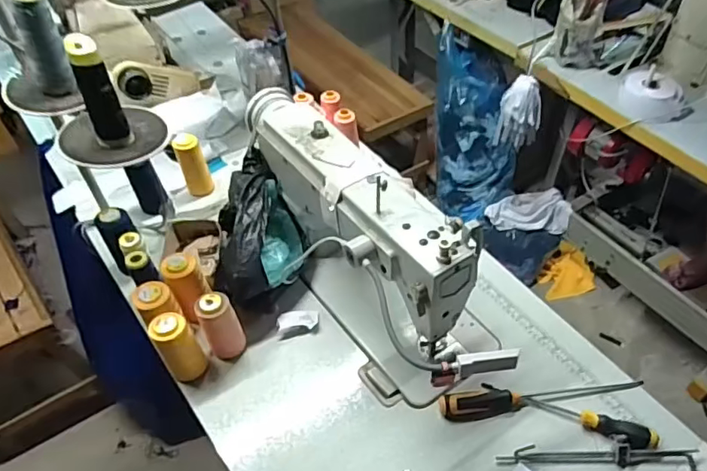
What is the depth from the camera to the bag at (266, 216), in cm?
82.7
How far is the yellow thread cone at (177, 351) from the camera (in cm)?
70.4
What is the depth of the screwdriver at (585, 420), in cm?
72.9
